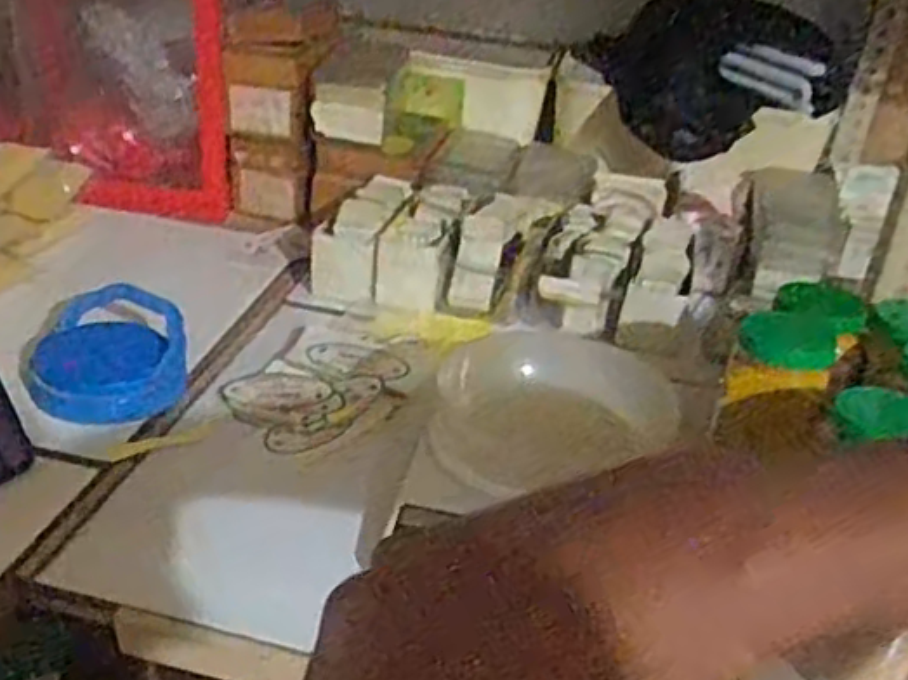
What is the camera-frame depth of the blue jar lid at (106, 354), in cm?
71.5
